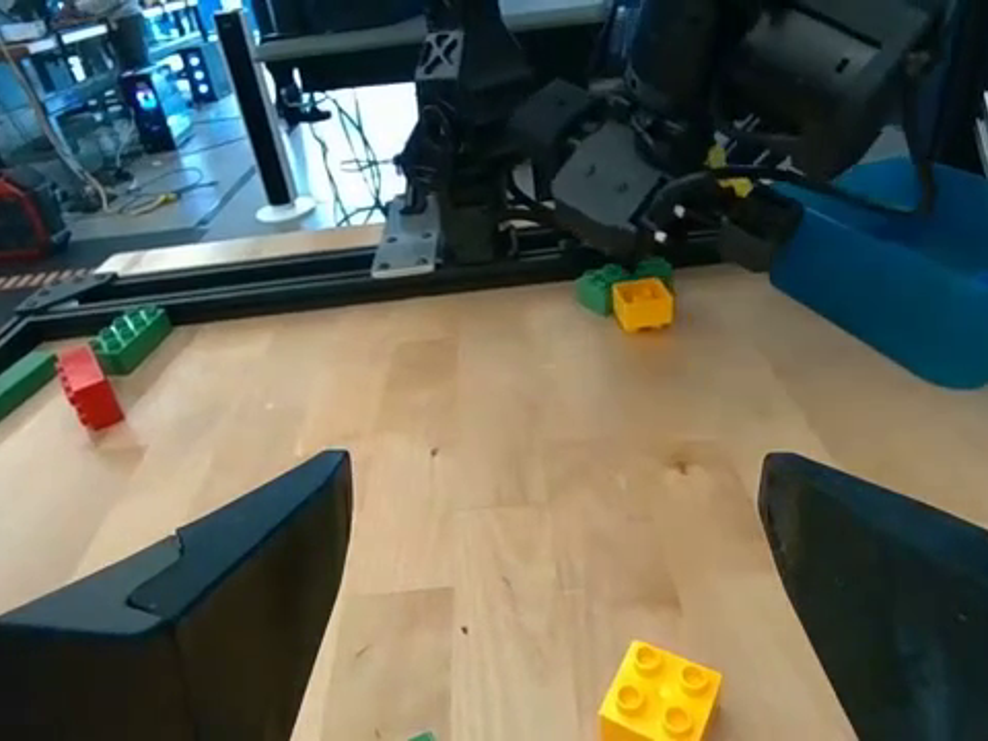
Moving straight along its axis, the tool tip reaches the level of the yellow square block at [657, 709] after 0.069m.
The arm's lateral step to align the jaws with the yellow square block at [657, 709] is 0.042m to the right.
Viewed through the wrist-mounted camera, the yellow square block at [657, 709] is displaced vertically from the gripper's boresight by 0.119m down.
